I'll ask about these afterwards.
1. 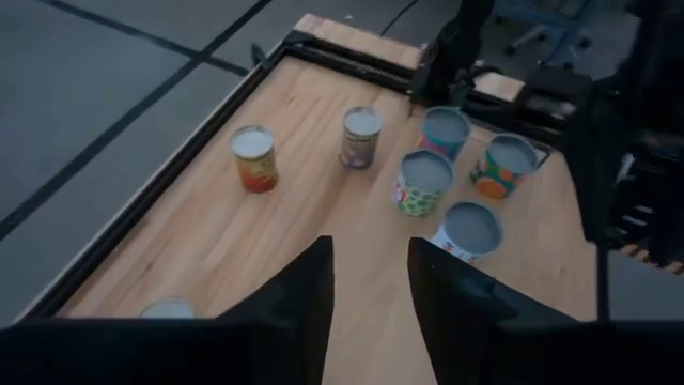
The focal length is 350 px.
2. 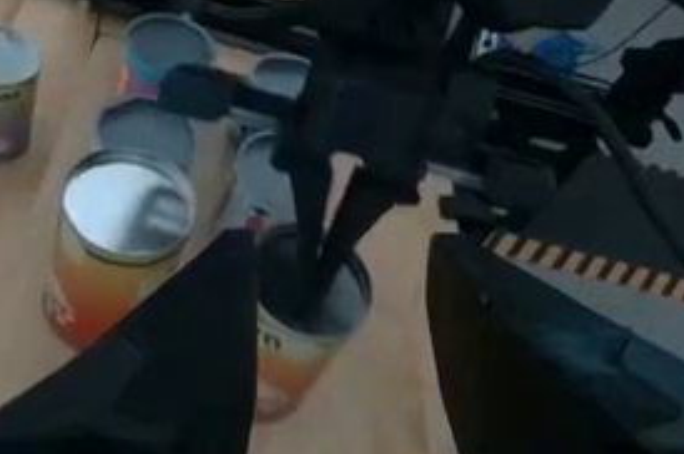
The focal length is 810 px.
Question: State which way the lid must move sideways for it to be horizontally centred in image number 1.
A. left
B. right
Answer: A. left

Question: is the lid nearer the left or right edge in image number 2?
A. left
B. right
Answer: A. left

